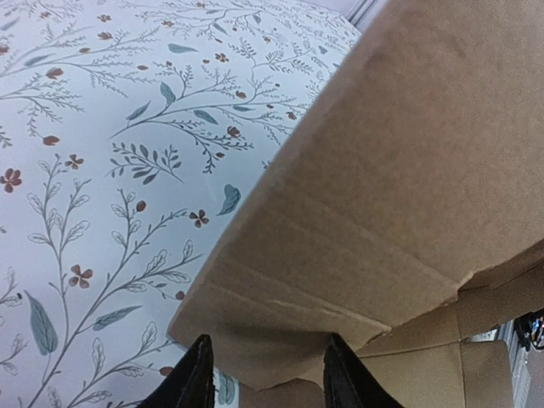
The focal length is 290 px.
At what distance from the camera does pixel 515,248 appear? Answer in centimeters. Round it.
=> 6 cm.
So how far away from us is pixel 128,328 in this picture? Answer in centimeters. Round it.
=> Around 13 cm.
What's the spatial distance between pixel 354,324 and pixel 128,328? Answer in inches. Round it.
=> It comes to 5 in.
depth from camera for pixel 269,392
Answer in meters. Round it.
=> About 0.14 m from the camera.
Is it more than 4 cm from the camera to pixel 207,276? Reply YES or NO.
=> YES
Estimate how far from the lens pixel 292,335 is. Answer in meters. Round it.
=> Estimated at 0.10 m.
